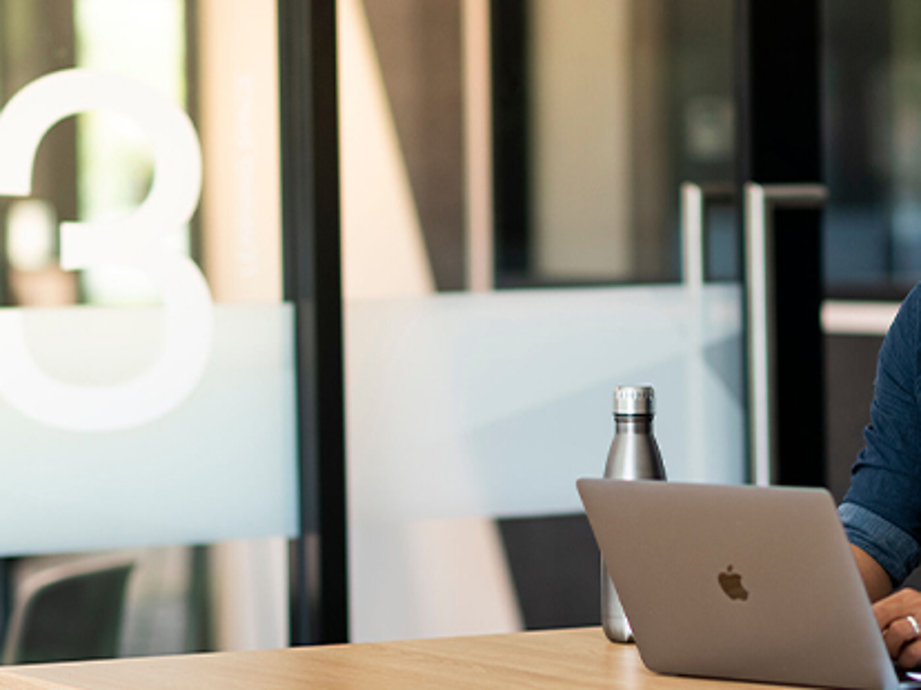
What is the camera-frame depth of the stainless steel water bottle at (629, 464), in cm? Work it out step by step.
Edges: (639, 384), (629, 643)
Actual span across the view ~ 23.9 cm
Span in pixels = sqrt((639 - 629)**2 + (643 - 384)**2) = 259 px
Focal length ~ 3790 px
Depth = focal length * actual span / span in pixels = 3790 * 23.9 / 259 = 349.7 cm
